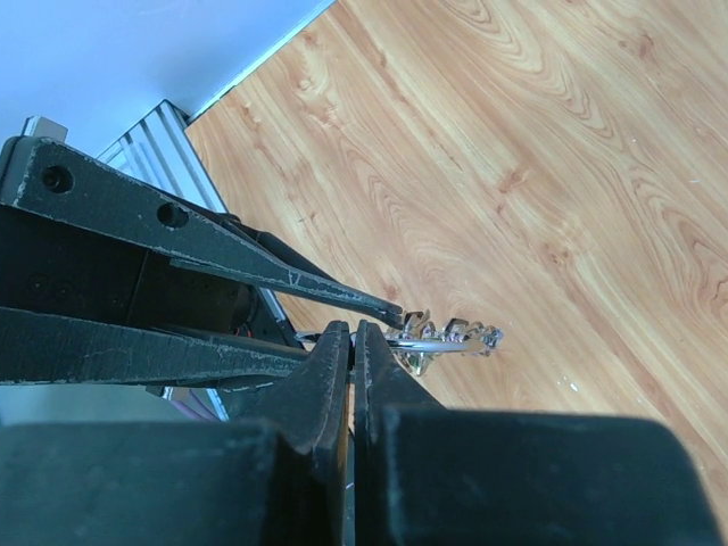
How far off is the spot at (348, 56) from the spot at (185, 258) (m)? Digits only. 0.503
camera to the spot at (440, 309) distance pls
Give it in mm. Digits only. 506
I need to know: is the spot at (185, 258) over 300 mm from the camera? No
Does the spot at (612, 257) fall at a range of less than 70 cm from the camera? Yes
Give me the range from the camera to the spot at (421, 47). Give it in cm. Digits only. 55.6
